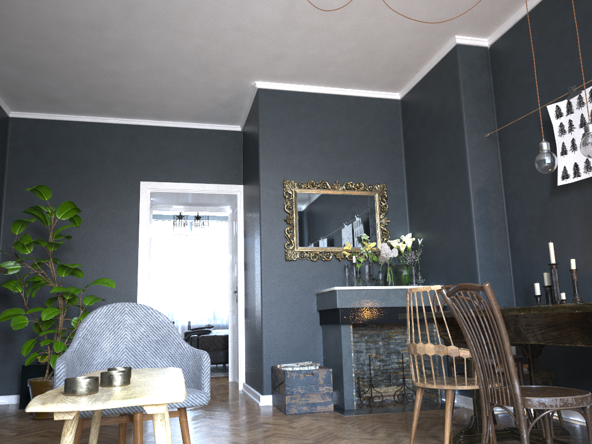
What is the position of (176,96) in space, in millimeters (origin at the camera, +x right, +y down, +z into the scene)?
(-1220, -1362, 5237)

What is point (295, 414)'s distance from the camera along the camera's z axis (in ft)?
12.9

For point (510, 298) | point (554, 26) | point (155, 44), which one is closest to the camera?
point (554, 26)

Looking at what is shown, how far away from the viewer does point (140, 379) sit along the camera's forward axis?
1.39 metres

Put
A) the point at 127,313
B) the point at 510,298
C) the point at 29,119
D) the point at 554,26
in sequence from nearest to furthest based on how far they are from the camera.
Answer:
the point at 127,313, the point at 554,26, the point at 510,298, the point at 29,119

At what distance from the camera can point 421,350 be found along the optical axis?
254 cm

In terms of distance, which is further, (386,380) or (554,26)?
(386,380)

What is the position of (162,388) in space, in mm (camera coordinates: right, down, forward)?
(-304, 361, 1170)

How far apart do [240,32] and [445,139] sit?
194cm

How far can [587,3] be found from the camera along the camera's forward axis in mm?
3318

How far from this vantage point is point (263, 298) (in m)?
4.62

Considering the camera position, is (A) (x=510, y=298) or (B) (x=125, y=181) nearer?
(A) (x=510, y=298)

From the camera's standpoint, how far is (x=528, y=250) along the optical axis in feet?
12.6

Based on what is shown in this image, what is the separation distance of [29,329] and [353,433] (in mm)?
3629

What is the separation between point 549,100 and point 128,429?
12.3 feet

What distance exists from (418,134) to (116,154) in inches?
128

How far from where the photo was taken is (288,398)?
394cm

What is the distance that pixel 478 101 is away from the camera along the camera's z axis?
13.9 feet

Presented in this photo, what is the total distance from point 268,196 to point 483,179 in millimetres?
1897

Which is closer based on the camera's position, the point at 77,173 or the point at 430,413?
the point at 430,413

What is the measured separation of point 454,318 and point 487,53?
8.33ft

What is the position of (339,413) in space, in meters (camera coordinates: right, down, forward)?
(0.33, 1.40, 3.91)

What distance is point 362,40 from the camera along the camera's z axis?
169 inches
